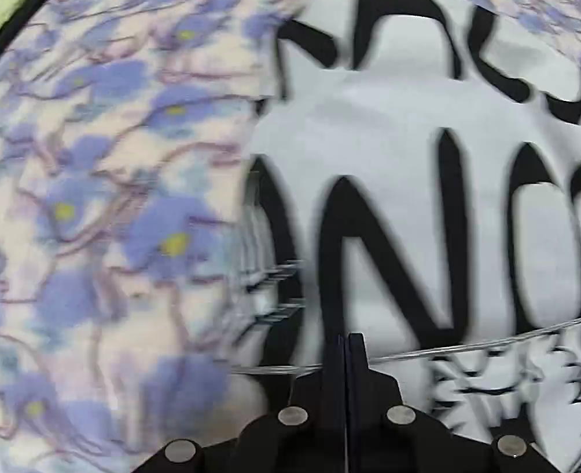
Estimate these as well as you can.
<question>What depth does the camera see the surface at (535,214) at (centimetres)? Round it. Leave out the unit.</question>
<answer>14</answer>
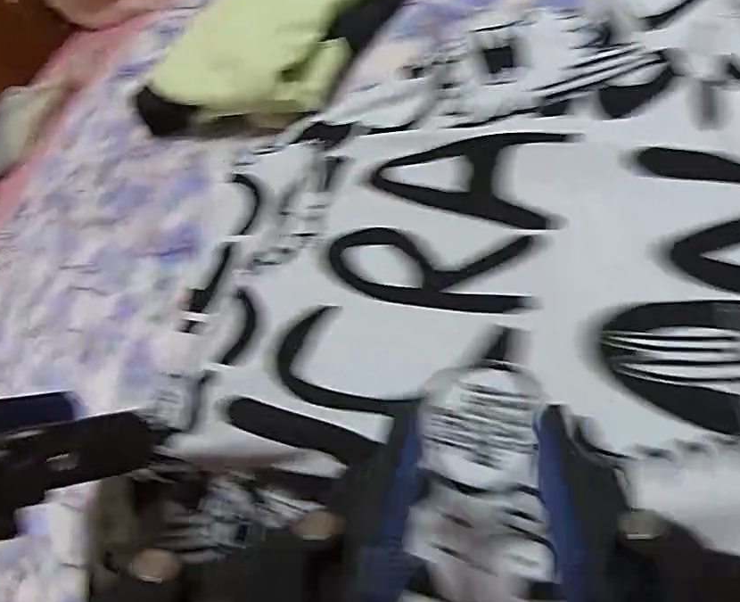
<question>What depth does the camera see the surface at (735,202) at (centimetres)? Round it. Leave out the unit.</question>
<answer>19</answer>
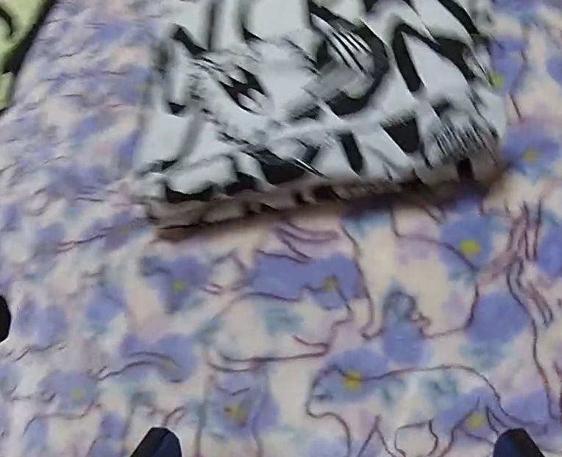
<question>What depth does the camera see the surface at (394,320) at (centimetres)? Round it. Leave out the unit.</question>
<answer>30</answer>
